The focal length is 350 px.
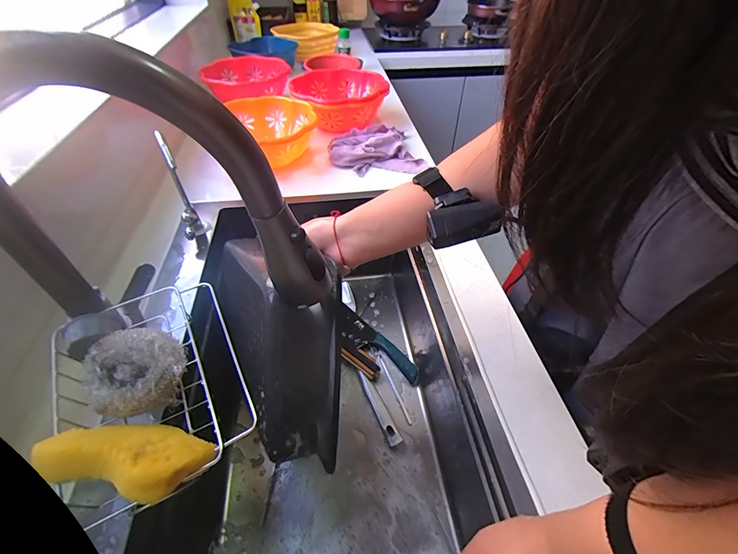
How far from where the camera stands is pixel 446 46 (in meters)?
1.530

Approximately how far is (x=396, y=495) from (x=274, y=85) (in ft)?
3.269

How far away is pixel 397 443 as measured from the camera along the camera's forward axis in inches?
22.28

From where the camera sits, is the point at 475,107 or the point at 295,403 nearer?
the point at 295,403

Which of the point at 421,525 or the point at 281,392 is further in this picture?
the point at 421,525

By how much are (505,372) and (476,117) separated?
1.528m

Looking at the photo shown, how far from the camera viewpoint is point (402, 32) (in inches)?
61.84

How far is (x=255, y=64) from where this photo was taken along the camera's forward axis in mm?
1068

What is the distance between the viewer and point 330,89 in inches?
38.90

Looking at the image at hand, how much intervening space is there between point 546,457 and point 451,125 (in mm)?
1547

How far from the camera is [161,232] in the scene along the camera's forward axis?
62.2cm

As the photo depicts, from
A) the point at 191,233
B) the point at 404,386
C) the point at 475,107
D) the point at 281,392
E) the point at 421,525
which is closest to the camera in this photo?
the point at 281,392

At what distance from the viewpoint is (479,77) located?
1531mm

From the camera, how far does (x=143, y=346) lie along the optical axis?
29.6 centimetres

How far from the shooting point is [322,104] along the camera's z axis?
2.663ft

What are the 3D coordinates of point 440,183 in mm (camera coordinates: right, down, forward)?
(71, -92, 348)

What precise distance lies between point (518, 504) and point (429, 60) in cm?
163.8

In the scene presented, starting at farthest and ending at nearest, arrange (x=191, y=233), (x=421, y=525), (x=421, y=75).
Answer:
(x=421, y=75)
(x=191, y=233)
(x=421, y=525)

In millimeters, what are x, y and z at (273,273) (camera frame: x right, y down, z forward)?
(-80, -3, 295)

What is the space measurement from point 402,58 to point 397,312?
1192 millimetres

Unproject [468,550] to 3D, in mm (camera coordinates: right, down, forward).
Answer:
(89, 246, 316)

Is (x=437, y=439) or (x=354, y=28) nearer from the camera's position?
(x=437, y=439)

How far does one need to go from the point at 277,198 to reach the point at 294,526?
1.558 ft
